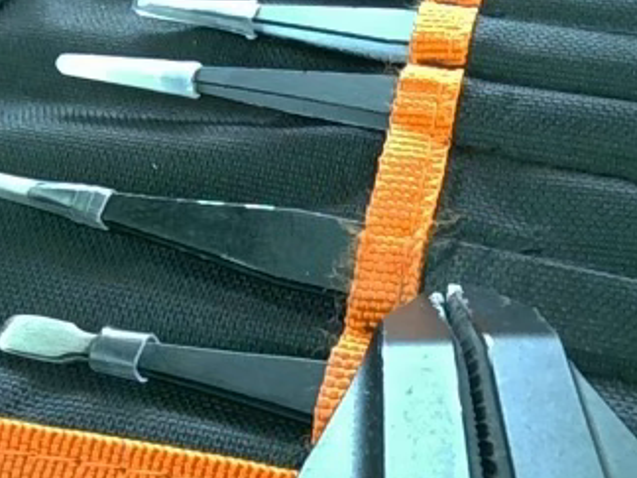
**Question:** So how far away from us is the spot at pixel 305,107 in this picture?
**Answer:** 13.0 centimeters

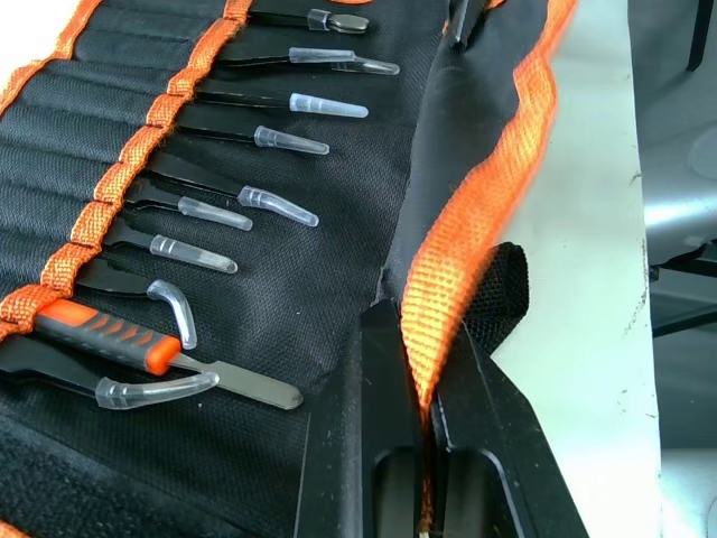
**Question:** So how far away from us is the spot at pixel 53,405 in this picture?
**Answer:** 9.9 centimeters

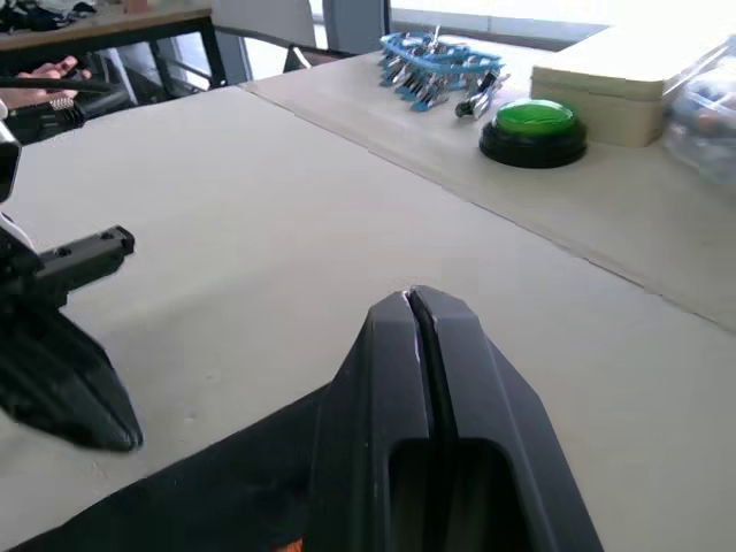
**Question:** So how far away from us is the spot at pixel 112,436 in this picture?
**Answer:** 14.9 centimeters

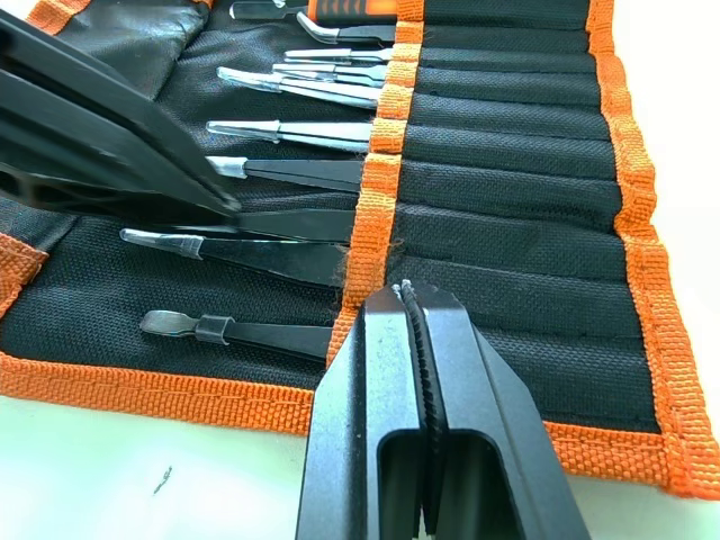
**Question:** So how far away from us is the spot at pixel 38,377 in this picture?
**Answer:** 10.3 centimeters

